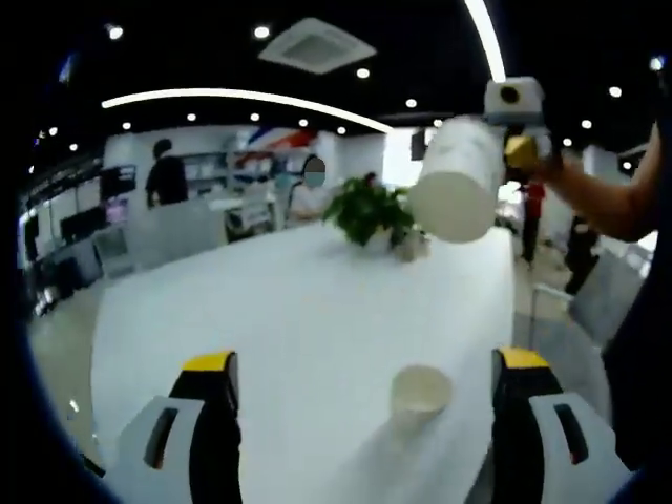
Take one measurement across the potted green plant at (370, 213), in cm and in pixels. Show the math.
Actual size ≈ 24.9 cm
Opposite edges: (362, 246), (377, 185)
Size in pixels = √((377 − 362)² + (246 − 185)²) = 63 px
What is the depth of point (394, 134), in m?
5.577
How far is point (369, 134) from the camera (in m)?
5.956
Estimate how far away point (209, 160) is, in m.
3.756
